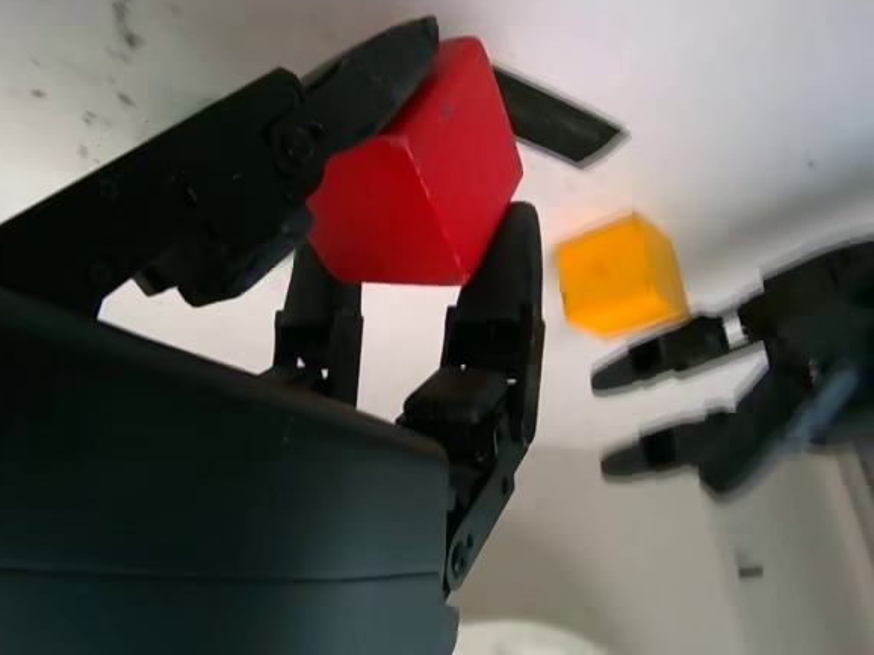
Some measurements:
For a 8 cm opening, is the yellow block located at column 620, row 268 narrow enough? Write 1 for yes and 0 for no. 1
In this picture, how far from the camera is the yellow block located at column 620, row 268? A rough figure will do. 30 cm
